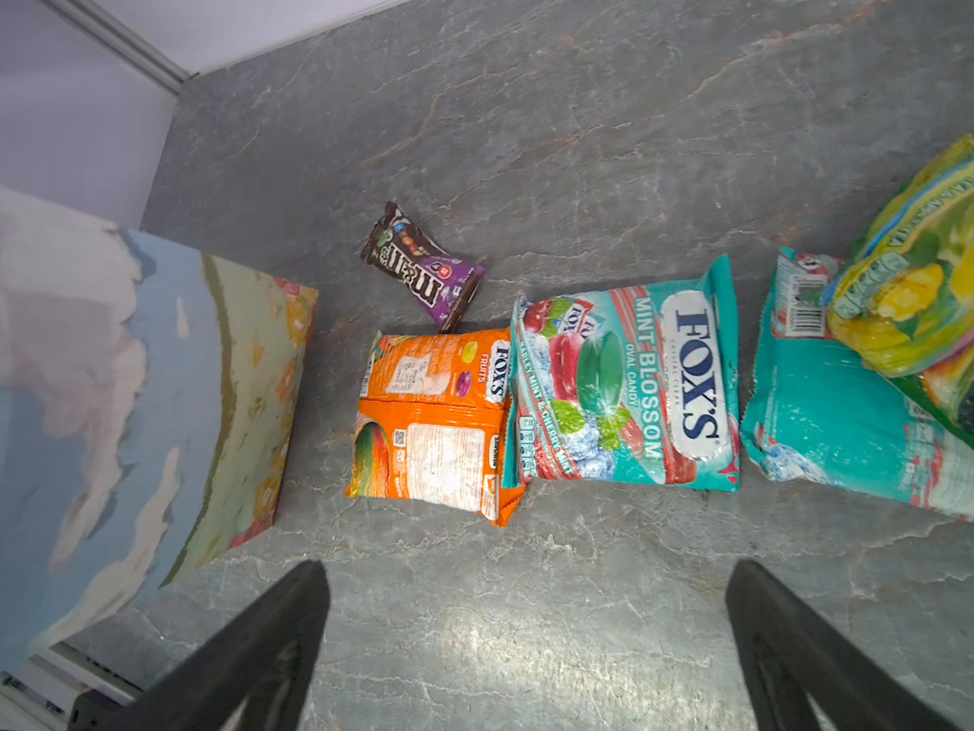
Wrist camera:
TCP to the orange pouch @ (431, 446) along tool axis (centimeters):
17.4
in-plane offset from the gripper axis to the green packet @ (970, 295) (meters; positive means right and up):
(+0.203, +0.024)
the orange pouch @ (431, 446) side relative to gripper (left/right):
left
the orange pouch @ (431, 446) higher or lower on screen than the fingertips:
higher
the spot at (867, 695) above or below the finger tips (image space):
below
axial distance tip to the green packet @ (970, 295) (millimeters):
119
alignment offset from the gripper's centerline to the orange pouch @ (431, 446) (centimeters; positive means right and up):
(-6.8, -10.2)
